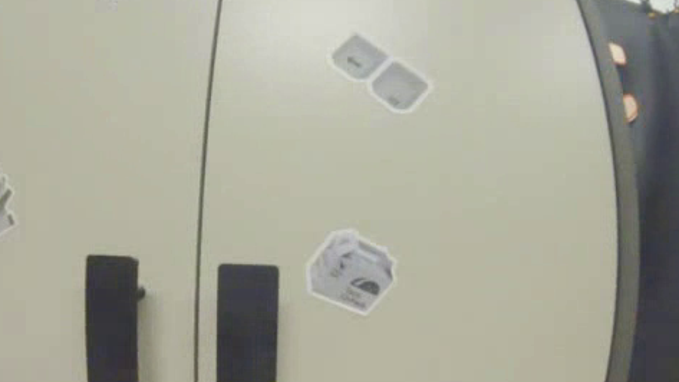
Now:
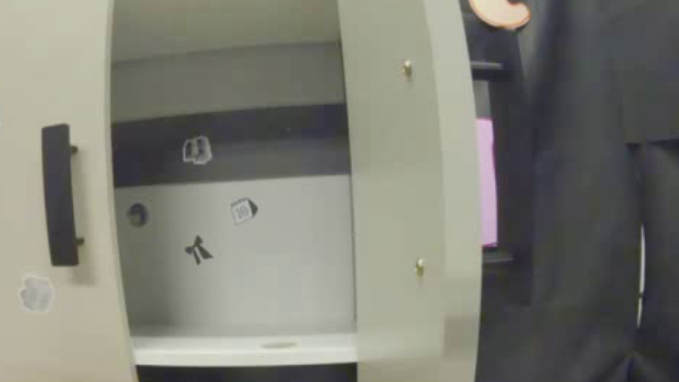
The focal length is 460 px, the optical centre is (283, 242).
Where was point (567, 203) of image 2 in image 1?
[661, 322]
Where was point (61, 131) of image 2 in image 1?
[123, 262]
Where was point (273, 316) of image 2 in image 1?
out of view
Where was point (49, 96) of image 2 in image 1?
[101, 185]
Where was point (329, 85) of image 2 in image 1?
hidden
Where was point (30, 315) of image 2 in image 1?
out of view
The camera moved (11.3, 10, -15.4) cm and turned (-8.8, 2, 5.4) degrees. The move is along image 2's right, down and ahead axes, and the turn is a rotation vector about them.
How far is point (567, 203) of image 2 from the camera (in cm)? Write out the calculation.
Same point in image 1: (661, 322)
Lens distortion: too large to triangulate
Depth by eye ≈ 87.1 cm
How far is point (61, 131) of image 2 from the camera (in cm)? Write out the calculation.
Same point in image 1: (123, 262)
Lens distortion: too large to triangulate
Depth by eye ≈ 37.6 cm
